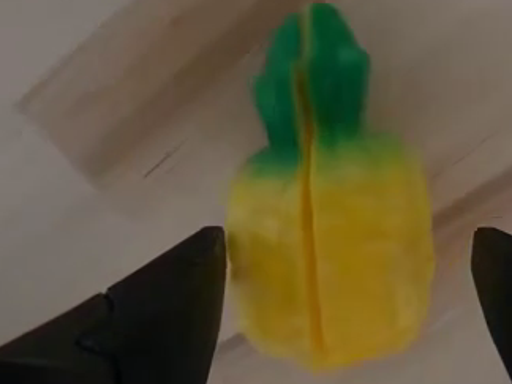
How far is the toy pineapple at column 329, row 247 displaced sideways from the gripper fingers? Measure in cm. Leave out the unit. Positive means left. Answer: +0.5
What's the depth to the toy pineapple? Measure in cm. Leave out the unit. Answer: 9.6
